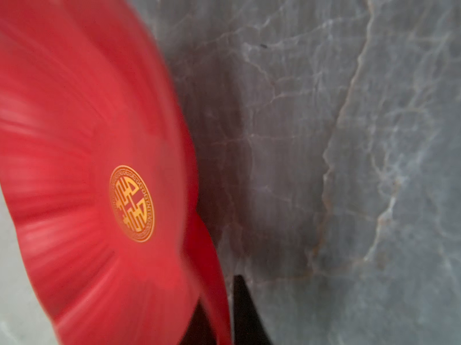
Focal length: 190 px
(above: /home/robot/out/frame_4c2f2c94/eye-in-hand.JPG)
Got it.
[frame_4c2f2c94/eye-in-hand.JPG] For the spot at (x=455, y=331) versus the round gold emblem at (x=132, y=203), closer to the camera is the spot at (x=455, y=331).
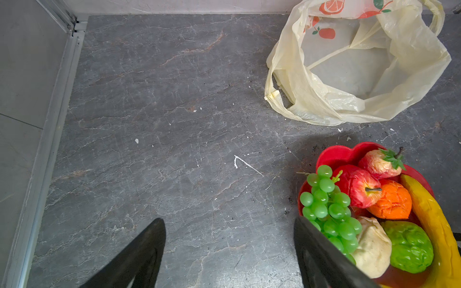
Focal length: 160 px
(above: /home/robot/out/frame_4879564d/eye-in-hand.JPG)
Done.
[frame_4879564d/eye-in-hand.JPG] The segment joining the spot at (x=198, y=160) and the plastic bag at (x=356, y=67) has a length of 45.8 cm.
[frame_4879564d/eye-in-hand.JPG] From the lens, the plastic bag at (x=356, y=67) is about 42.1 cm away.
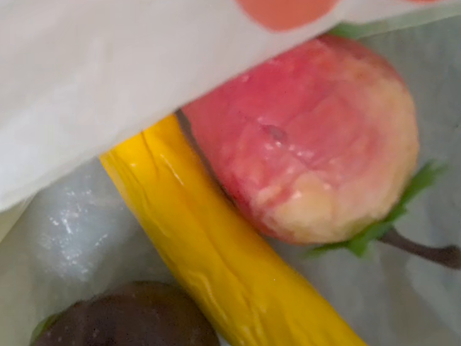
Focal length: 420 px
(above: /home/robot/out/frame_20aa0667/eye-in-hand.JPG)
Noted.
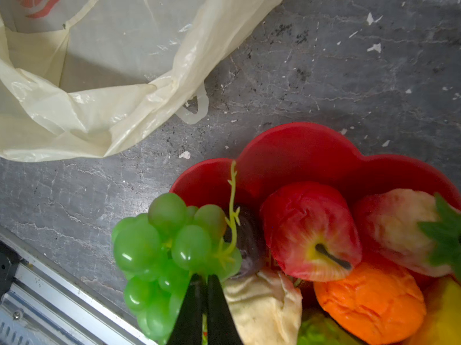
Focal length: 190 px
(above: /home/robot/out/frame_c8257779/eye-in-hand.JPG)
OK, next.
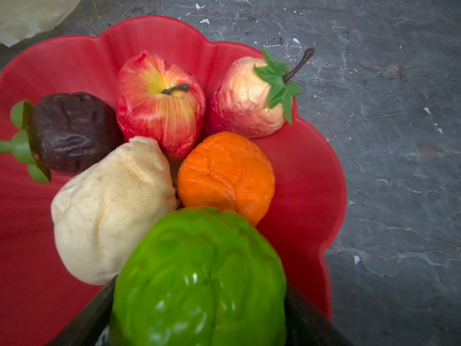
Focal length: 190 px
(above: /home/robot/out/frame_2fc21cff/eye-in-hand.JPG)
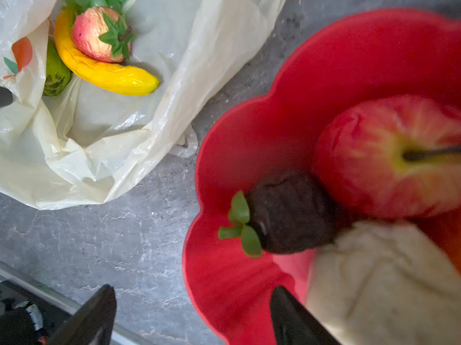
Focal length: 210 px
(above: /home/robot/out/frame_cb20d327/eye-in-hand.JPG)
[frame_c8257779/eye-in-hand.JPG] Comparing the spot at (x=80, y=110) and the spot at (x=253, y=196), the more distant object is the spot at (x=253, y=196).
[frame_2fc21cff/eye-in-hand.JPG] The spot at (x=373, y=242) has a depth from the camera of 19.0 cm.
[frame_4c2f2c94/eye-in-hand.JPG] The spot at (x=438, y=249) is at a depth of 6.4 cm.
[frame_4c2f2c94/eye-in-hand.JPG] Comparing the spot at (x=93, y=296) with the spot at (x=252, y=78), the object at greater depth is the spot at (x=93, y=296).
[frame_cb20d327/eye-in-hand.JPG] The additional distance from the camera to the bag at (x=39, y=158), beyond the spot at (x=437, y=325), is 9.2 cm.
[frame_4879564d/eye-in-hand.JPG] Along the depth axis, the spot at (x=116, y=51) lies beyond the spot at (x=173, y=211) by 9.4 cm.
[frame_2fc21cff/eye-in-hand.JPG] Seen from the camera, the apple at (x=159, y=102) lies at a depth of 11.1 cm.
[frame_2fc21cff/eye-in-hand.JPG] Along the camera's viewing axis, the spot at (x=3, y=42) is 13.5 cm out.
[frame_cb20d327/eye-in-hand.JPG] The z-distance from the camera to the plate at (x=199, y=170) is 15.0 cm.
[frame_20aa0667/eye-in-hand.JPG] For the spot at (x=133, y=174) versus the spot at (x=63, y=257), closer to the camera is the spot at (x=133, y=174).
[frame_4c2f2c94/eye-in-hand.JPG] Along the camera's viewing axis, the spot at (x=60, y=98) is 14.3 cm out.
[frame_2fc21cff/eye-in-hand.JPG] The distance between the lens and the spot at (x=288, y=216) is 15.0 cm.
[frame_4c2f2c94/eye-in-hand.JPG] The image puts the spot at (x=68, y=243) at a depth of 17.7 cm.
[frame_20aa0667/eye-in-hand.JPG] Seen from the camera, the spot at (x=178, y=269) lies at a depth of 11.4 cm.
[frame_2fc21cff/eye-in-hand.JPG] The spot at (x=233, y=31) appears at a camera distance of 23.5 cm.
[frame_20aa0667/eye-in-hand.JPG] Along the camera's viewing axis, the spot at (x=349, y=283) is 14.4 cm out.
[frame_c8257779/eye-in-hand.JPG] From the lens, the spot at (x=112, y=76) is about 20.3 cm away.
